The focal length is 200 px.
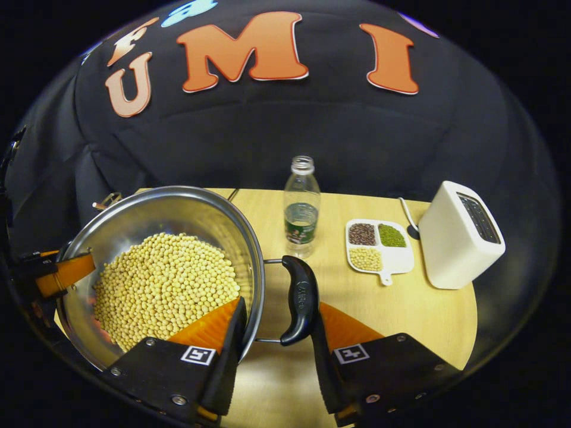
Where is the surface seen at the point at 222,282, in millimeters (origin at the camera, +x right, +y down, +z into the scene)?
(-66, 82, 180)

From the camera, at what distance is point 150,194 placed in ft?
0.630

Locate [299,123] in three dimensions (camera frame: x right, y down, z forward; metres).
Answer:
(0.041, -0.272, 0.453)

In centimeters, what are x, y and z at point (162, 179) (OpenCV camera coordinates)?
(-46.3, -15.1, 60.2)

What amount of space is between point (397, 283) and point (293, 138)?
1.551 feet

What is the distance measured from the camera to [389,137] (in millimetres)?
441

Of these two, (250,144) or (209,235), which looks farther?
(250,144)

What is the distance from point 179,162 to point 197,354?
0.644 meters

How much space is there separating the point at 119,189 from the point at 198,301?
83.3 centimetres

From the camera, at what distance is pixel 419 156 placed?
0.449 metres

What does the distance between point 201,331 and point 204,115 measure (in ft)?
1.866

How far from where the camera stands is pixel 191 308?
0.157 metres

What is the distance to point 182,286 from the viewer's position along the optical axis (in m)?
0.173

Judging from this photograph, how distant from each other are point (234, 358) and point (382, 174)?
0.612 meters

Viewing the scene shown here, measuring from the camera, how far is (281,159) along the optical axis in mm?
540

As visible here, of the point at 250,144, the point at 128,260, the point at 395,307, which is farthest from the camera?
the point at 250,144

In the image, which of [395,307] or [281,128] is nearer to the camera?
[395,307]

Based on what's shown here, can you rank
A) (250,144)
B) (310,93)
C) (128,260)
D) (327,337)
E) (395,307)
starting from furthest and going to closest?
(250,144) > (310,93) > (395,307) > (128,260) > (327,337)

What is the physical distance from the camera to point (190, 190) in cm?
19.1

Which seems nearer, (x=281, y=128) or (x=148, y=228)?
(x=148, y=228)

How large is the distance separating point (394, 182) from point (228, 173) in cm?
53.7

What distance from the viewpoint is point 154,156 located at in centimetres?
52.7

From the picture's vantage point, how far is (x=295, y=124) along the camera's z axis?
1.499 feet
